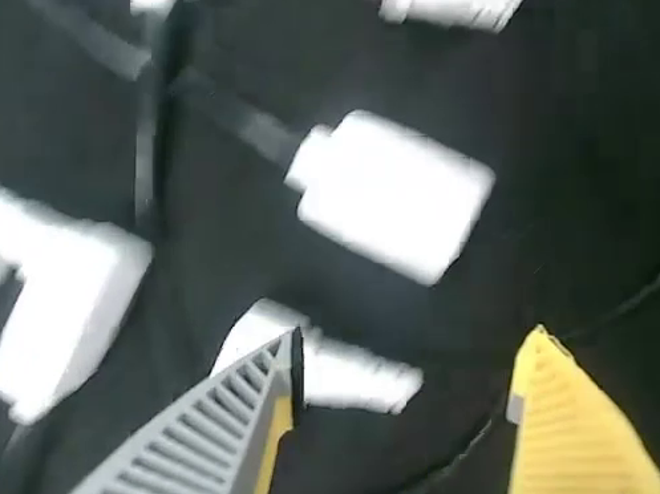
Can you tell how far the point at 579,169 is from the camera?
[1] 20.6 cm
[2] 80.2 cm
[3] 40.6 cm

[1] 20.6 cm

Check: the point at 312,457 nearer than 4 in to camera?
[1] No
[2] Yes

[1] No

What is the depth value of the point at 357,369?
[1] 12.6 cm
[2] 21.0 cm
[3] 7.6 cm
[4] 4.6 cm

[2] 21.0 cm

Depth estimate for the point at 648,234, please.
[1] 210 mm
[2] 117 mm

[1] 210 mm

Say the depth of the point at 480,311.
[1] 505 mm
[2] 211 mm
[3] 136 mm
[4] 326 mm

[2] 211 mm

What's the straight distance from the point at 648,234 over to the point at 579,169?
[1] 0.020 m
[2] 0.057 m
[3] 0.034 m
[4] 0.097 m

[3] 0.034 m

